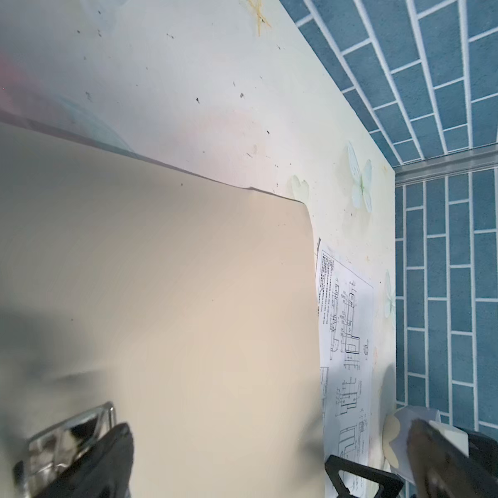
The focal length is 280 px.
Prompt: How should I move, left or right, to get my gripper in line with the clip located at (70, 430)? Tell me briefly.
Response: Aligning the TCP with the clip located at (70, 430) requires a shift to the left.

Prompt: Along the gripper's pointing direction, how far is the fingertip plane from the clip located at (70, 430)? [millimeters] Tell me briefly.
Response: The approach-axis offset between the TCP and the clip located at (70, 430) is 14 mm.

